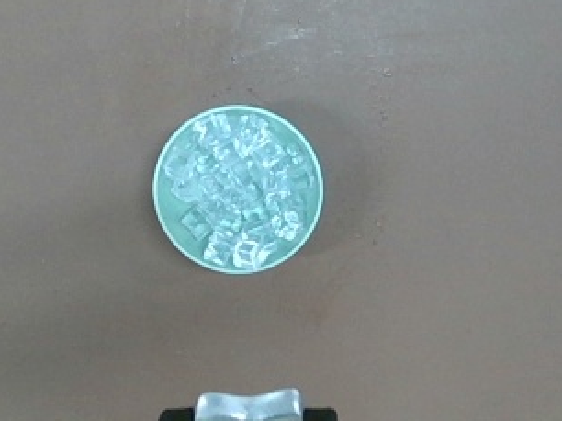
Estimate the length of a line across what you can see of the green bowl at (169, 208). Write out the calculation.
Physical span ≈ 13.4 cm
Edges: (153, 189), (322, 189)
Span in pixels = 322 − 153 = 169 px
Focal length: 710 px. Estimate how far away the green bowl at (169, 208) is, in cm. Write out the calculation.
Depth = focal length × physical span / span in pixels = 710 × 13.4 / 169 = 56.3 cm
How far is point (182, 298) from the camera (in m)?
0.629
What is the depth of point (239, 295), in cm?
62.8
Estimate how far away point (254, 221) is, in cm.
58.1
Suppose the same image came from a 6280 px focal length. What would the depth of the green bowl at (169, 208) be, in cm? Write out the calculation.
Depth = focal length × physical span / span in pixels = 6280 × 13.4 / 169 = 497.9 cm
